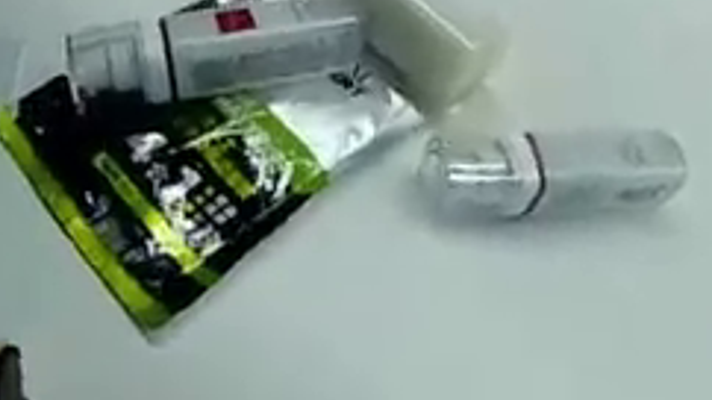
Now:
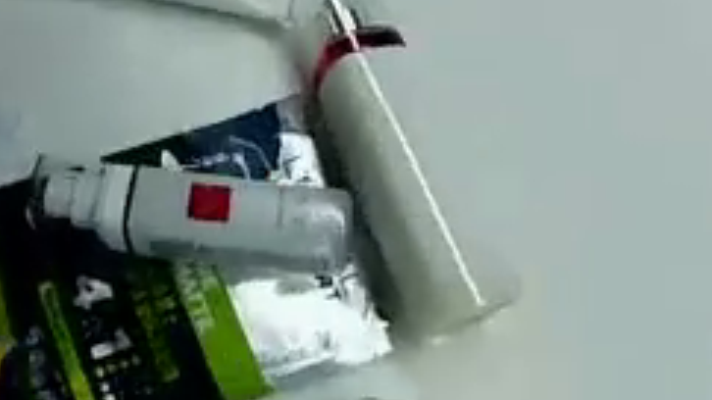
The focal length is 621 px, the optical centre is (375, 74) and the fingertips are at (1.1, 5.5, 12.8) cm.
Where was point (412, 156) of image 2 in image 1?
out of view
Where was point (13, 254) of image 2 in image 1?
[56, 143]
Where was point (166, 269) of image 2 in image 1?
[208, 104]
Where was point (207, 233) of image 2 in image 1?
[244, 42]
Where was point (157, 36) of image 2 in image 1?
out of view
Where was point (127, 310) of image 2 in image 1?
[186, 148]
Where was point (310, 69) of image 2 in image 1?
out of view
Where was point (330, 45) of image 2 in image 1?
out of view
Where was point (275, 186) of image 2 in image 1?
[284, 1]
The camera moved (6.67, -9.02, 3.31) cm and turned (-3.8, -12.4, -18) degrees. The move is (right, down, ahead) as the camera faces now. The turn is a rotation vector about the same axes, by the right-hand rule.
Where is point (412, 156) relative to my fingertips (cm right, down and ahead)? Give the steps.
Same point in image 1: out of view, so can't triangulate
Estimated depth ≈ 23.6 cm
Right of the camera = (x - centre x) · depth / focal length = (412 - 375) · 23.6 / 621 = 1.4 cm
Down from the camera = (y - centre y) · depth / focal length = (156 - 74) · 23.6 / 621 = 3.1 cm
Offset = (right, down, depth) - fingertips = (1.4, 3.1, 23.6) - (1.1, 5.5, 12.8) = (0.3, -2.4, 10.8) cm
Between the fingers? no
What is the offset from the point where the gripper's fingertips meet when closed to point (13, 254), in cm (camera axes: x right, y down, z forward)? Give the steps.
Same point in image 1: (56, 143)
Lens distortion: too large to triangulate
Estimated depth ≈ 20.5 cm
Right of the camera ≈ -14.1 cm
Down from the camera ≈ 7.1 cm
Offset = (right, down, depth) - fingertips = (-14.1, 7.1, 20.5) - (1.1, 5.5, 12.8) = (-15.2, 1.6, 7.7) cm
Between the fingers? no
